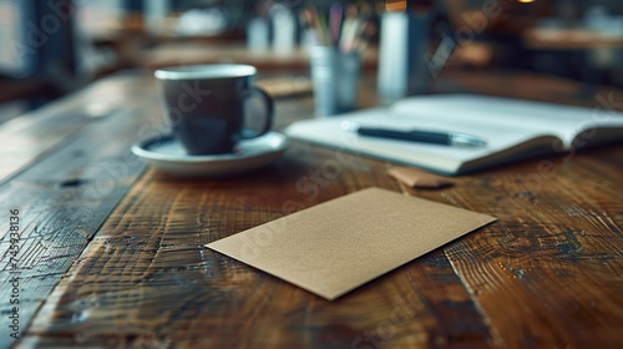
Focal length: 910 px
the black pen depth from viewpoint: 0.86 meters.
width of the black pen in scene: 0.01 meters.
the black pen longest visible dimension: 0.13 meters.
grip width for the gray ceramic mug: 0.10 meters.
real length of the coffee cup handle: 0.04 meters.
the white saucer overall length: 0.12 meters.
the gray ceramic mug depth from viewpoint: 0.79 meters.
